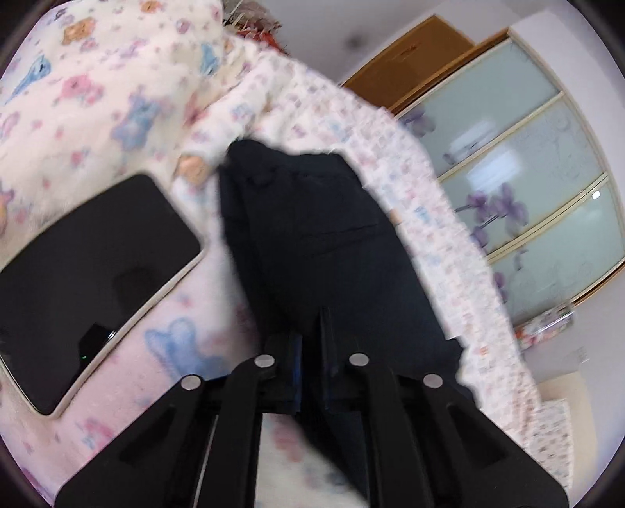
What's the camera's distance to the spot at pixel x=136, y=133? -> 103 mm.
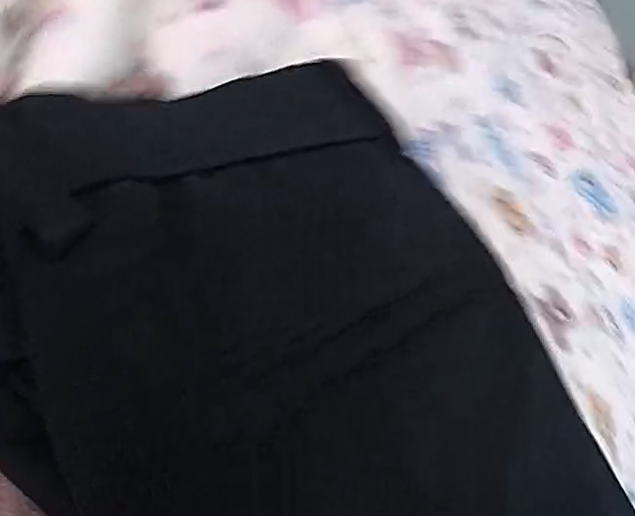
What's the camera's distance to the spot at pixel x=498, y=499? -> 159 mm.
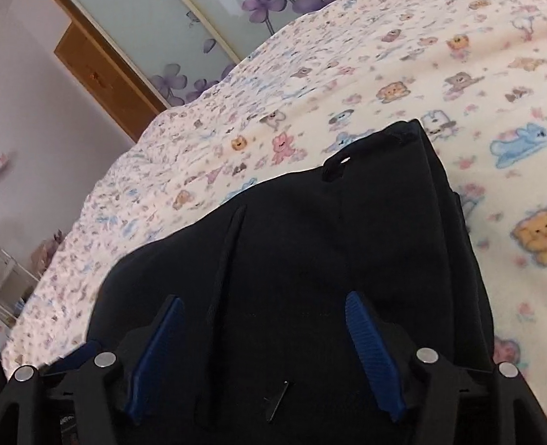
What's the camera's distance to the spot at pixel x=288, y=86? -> 482 mm.
